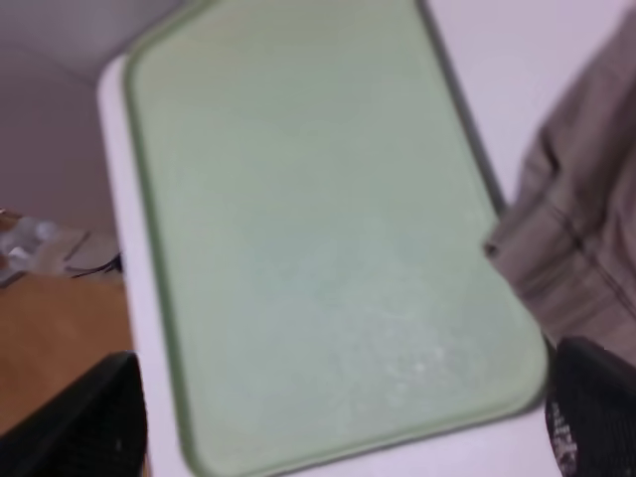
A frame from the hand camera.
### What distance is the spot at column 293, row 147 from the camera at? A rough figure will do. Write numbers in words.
forty-four centimetres

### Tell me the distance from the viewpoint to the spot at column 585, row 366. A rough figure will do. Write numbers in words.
ten centimetres

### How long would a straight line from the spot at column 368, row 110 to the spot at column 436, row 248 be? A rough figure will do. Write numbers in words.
eleven centimetres

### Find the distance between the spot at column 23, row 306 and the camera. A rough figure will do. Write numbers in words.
one hundred seventy-nine centimetres

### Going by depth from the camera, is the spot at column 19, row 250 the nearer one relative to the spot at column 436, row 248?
no

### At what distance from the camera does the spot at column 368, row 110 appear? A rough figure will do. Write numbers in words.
forty-two centimetres

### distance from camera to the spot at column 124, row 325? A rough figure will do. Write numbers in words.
one hundred fifty-six centimetres

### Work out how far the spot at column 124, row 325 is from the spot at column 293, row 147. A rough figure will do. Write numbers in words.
one hundred twenty-five centimetres

